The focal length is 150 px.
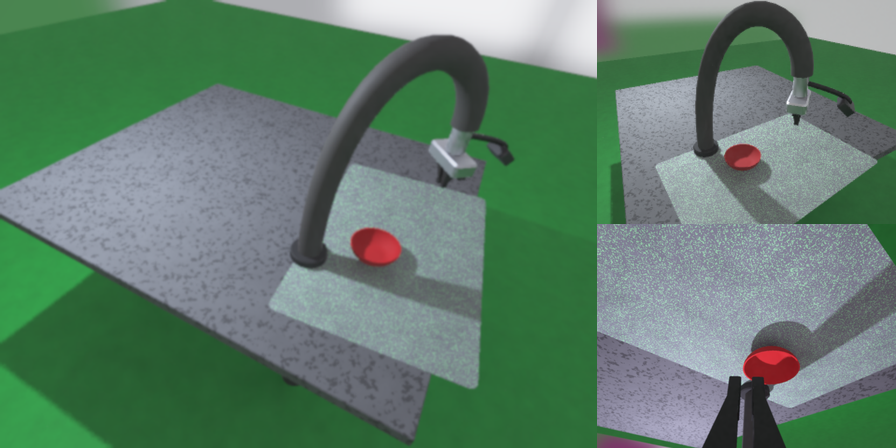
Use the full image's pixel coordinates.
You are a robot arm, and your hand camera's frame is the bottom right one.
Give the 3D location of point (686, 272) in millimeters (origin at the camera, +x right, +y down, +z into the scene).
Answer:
(-90, -96, 227)

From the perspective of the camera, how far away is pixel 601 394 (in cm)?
51.4

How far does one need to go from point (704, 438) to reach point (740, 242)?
966mm

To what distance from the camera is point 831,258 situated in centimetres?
20.6

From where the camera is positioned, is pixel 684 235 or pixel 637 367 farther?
pixel 637 367

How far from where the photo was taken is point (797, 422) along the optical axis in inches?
88.99

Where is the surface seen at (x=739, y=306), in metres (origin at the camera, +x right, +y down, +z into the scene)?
(-0.013, -0.051, 0.263)

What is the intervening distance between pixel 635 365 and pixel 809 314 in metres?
0.442

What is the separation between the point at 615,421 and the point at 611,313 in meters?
0.702

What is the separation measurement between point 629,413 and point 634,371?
361 millimetres

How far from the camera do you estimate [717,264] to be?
21.7 centimetres

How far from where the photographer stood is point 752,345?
0.326 m

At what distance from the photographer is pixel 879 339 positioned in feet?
0.983

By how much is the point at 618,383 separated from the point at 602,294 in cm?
32.9

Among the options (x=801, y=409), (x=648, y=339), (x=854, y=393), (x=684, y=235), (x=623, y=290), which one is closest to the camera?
(x=684, y=235)

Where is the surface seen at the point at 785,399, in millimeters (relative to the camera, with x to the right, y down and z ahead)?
(128, 208, 487)

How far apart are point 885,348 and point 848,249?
24.6cm

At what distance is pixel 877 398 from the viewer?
5.502ft

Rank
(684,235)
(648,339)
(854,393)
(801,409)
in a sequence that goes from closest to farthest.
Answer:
(684,235)
(648,339)
(854,393)
(801,409)

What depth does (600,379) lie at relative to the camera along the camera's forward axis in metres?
0.447

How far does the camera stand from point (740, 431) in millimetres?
720

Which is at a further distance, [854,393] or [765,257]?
[854,393]

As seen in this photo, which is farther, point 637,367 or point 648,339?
point 637,367
